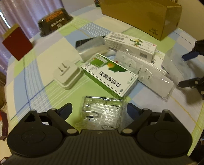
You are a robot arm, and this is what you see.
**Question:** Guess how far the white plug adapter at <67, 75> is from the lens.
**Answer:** 20.8 centimeters.

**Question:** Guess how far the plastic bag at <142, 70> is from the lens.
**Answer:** 18.0 centimeters.

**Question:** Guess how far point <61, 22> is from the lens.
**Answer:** 39.5 centimeters.

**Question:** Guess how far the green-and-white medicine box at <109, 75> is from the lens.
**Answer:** 18.3 centimeters.

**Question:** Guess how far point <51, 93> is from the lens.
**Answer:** 22.2 centimeters.

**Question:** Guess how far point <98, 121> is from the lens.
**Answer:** 16.6 centimeters.

